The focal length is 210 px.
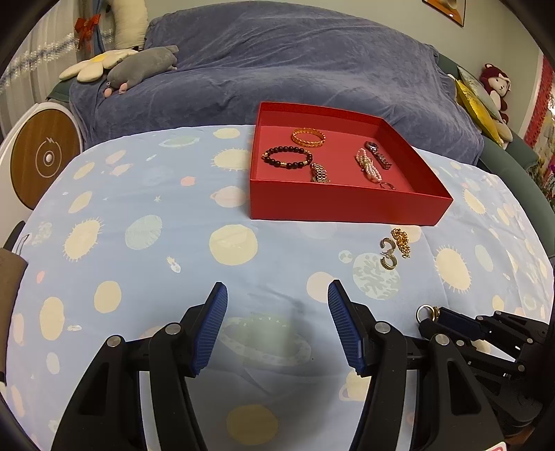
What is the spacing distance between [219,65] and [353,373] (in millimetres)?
1266

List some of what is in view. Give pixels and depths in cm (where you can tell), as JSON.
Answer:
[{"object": "gold bangle", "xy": [308, 137]}, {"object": "blue-grey throw", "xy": [277, 69], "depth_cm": 77.8}, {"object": "ring", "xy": [433, 313]}, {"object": "box", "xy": [347, 207], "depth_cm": 20.5}, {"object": "dark bead bracelet", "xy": [285, 157]}, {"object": "pearl bracelet", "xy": [367, 166]}]

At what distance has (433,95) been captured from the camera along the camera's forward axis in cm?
83.9

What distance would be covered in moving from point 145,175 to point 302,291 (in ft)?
0.845

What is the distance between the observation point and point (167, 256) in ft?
0.589

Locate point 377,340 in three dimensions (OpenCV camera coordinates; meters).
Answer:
(0.038, 0.042, 0.070)

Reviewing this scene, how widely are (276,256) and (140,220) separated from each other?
156 millimetres

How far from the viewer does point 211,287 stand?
6.52 inches

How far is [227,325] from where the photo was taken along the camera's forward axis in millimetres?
147

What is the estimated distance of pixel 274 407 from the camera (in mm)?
111

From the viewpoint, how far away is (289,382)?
123 mm

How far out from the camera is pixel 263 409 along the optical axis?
109 millimetres

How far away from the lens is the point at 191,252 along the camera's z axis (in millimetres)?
185

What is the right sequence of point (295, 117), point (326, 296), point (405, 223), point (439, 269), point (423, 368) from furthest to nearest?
point (295, 117)
point (405, 223)
point (439, 269)
point (326, 296)
point (423, 368)

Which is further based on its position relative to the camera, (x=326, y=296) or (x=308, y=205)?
(x=308, y=205)

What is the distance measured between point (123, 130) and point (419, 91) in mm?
1568

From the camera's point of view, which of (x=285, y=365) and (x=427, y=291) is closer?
(x=285, y=365)

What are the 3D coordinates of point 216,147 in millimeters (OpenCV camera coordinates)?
(-96, -132, 304)
